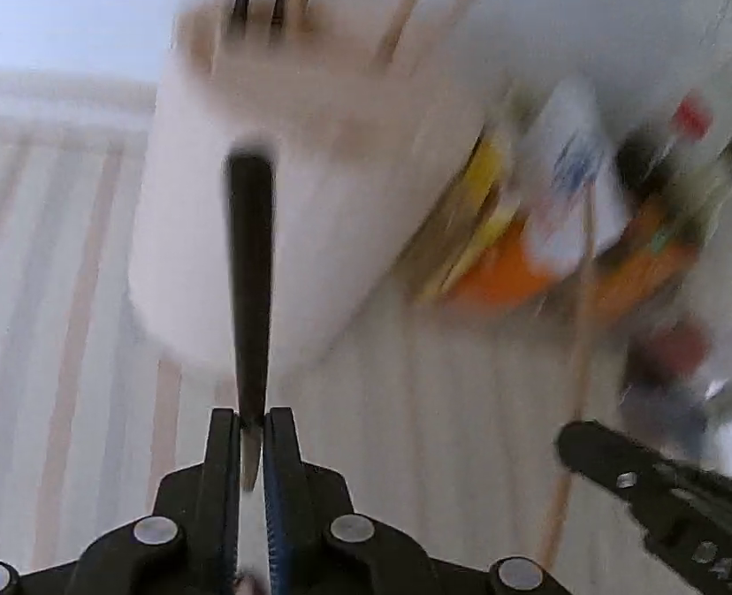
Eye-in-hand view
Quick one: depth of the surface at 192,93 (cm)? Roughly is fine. 18
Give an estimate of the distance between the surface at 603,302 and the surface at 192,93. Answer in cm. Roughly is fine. 36
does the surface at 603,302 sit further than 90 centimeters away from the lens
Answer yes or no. No.
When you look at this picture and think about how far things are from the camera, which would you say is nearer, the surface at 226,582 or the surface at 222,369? surface at 226,582
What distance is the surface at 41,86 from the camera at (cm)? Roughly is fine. 33
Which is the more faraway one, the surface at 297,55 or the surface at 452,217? surface at 452,217
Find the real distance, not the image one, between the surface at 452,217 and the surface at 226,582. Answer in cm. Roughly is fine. 30
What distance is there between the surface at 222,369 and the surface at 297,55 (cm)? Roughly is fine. 19
